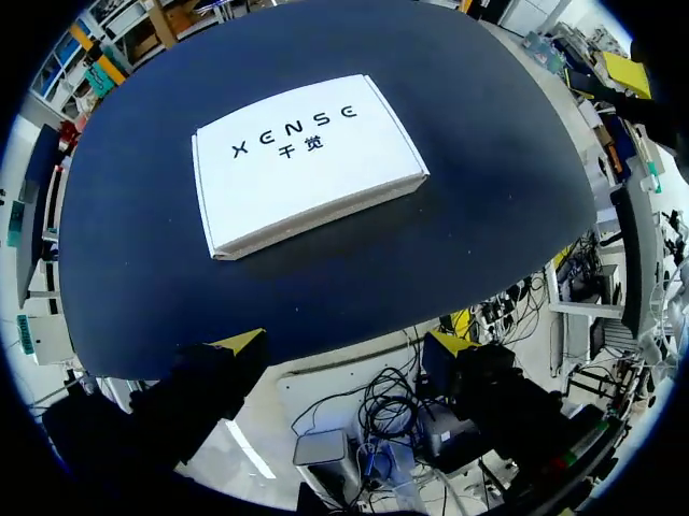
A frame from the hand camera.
Operator: Not the pixel distance, the real one: how far is the surface at (314,90) from the box at (307,161)? Measure in centimeters. Number only.
Robot: 9.0
Operator: What depth would a depth sensor at the camera report for the box at (307,161)? Measure in centimeters. Number only.
Robot: 17.8
Operator: What depth does the camera see the surface at (423,101) at? Measure in centimeters. Number only.
Robot: 23.3
